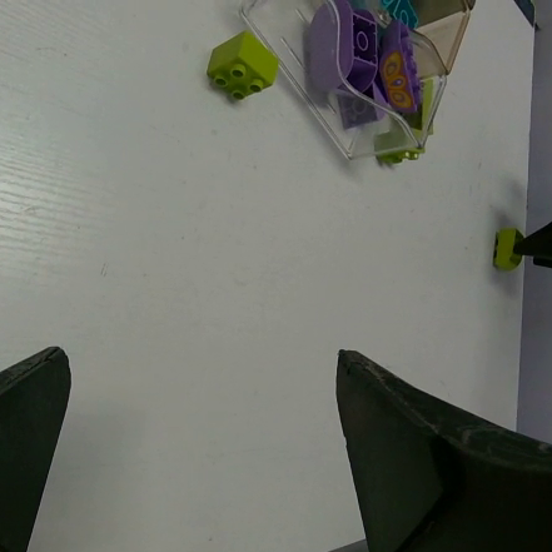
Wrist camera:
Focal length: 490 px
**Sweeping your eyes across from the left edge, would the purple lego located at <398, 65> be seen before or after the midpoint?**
after

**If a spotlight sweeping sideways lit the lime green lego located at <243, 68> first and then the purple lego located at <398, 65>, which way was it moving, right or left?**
right

